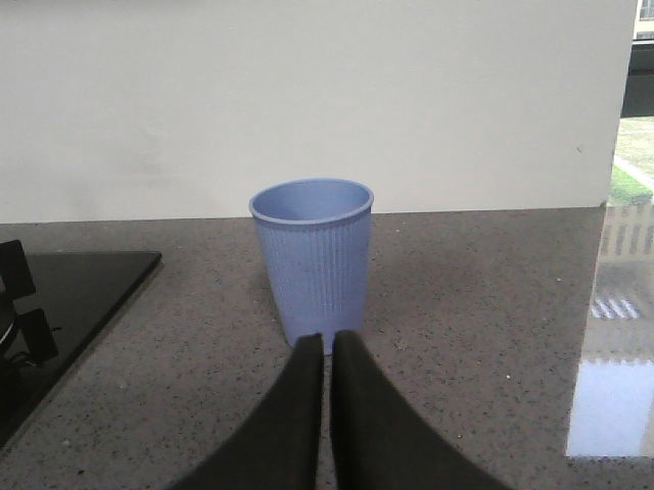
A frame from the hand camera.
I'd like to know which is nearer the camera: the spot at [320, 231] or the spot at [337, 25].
The spot at [320, 231].
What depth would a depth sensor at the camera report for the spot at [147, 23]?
Approximately 51.5 cm.
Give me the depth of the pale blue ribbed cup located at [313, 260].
Approximately 30.4 cm.
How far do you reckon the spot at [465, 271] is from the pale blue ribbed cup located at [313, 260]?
Approximately 19.4 cm.
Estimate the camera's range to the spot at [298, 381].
Approximately 8.7 cm.
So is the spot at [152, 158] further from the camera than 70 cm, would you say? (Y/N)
N.
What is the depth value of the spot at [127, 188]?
Approximately 59.2 cm.
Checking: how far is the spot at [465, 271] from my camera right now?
Approximately 44.7 cm.
